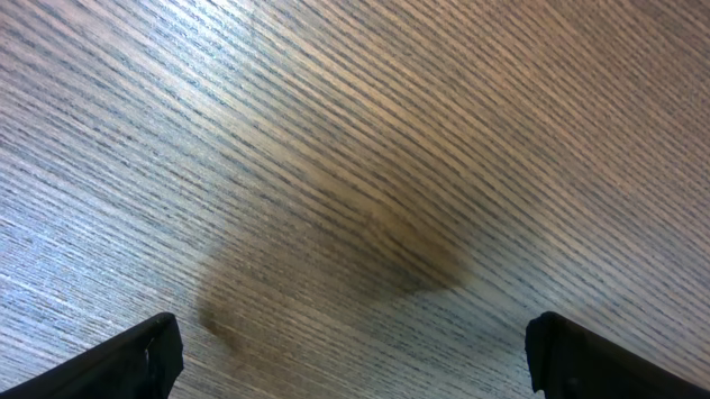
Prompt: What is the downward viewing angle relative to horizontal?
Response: 81°

